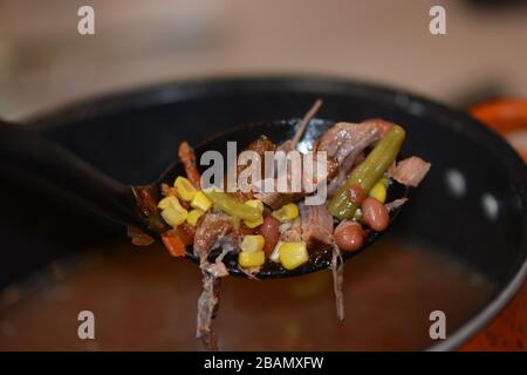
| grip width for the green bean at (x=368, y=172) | 0.3 in |
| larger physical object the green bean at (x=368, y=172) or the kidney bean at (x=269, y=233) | the green bean |
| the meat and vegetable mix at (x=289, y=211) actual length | 4.1 in |
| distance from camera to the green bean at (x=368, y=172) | 16.0 in |
